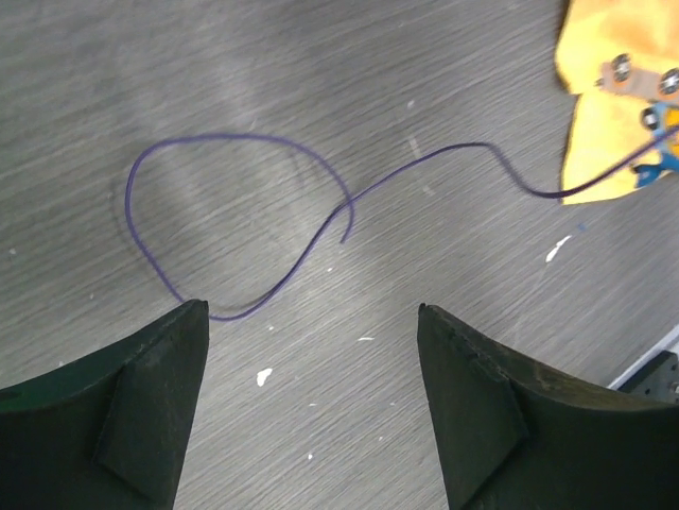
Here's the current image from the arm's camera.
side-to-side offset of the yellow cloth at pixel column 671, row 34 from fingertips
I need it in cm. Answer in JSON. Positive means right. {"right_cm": 24.1}
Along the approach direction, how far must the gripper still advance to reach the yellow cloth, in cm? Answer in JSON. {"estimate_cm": 23.1}
